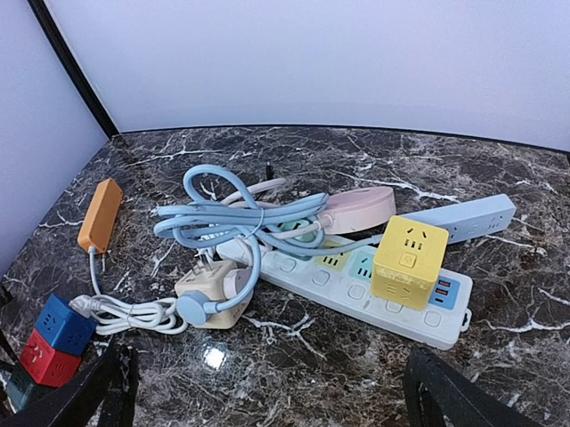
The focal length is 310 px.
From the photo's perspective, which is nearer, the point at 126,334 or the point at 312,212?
the point at 312,212

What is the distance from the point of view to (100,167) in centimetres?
69.6

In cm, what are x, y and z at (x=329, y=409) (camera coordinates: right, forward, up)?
(5.1, 25.4, -19.1)

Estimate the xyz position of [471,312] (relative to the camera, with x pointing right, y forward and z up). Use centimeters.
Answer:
(21.2, 27.4, -10.7)

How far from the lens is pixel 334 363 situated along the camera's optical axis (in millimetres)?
284

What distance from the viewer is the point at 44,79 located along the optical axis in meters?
0.609

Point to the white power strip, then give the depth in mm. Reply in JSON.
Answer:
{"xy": [375, 307], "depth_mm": 283}

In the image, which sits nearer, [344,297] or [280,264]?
[344,297]

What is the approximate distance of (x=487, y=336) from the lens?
0.825 ft

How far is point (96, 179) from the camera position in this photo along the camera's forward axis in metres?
0.661

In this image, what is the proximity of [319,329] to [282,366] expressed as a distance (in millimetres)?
57

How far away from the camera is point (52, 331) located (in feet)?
0.990

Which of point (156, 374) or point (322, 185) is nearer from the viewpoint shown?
point (156, 374)

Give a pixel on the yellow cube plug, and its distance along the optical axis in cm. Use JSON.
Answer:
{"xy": [408, 261], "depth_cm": 24.0}

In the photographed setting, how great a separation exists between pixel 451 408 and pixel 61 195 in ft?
3.082

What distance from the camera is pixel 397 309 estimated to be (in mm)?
274

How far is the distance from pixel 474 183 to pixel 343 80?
278mm

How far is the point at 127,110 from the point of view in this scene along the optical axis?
29.72 inches

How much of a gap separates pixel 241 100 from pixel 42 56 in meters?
0.598
